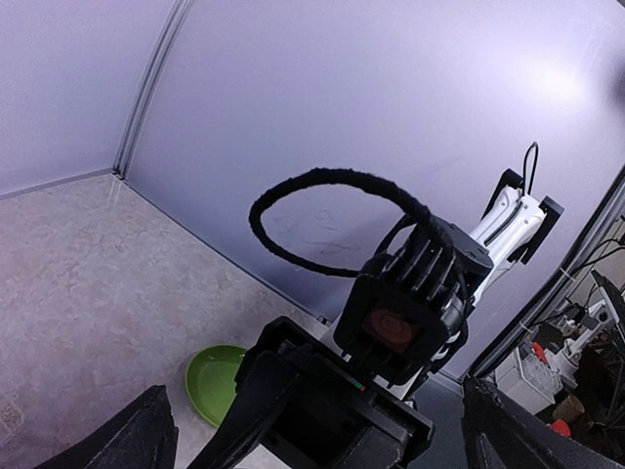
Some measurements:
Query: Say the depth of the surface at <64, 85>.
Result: 20.1in
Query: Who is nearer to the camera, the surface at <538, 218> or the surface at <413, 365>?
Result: The surface at <413, 365>
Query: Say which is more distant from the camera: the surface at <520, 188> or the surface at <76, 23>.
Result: The surface at <76, 23>
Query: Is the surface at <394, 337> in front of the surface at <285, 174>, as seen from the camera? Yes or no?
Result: Yes
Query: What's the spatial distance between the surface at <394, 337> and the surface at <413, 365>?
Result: 0.6in
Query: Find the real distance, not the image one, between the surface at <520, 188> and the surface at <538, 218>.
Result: 1.7in
